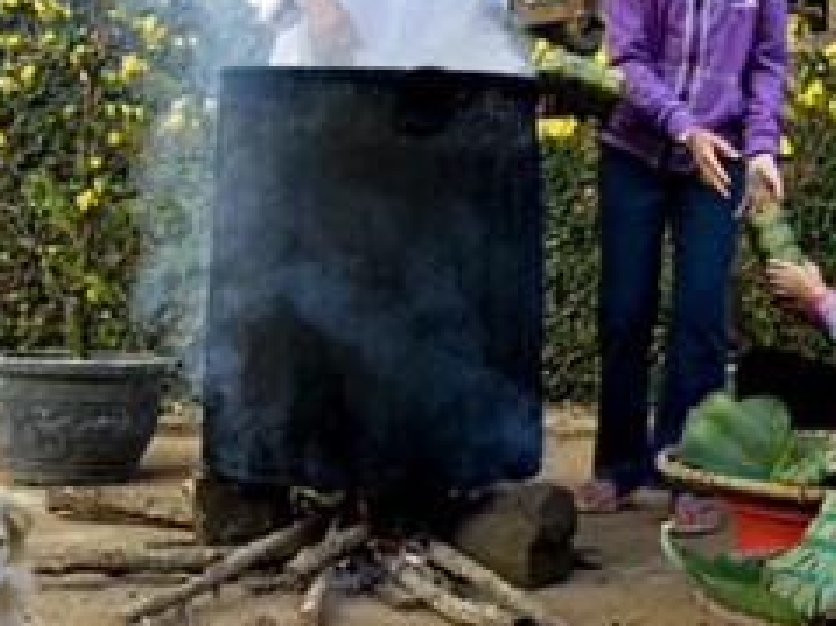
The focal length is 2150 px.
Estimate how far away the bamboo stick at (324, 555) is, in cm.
428.5
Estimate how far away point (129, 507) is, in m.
5.070
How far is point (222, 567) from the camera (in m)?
4.268
